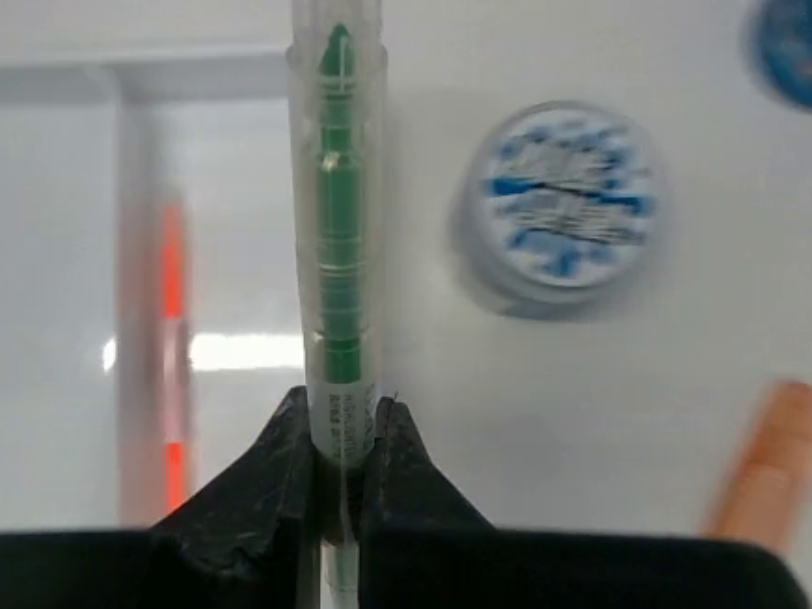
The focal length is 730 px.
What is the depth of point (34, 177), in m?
0.29
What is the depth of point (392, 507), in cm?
8.7
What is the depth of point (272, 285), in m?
0.29
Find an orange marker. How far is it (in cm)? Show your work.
Position in the image: (768, 487)
Edges: (741, 453), (811, 485)
Size in pixels = √((811 - 741)² + (485 - 453)²) = 77 px
Real size ≈ 3.2 cm
Depth = focal length × real size / size in pixels = 730 × 3.2 / 77 = 30.3 cm
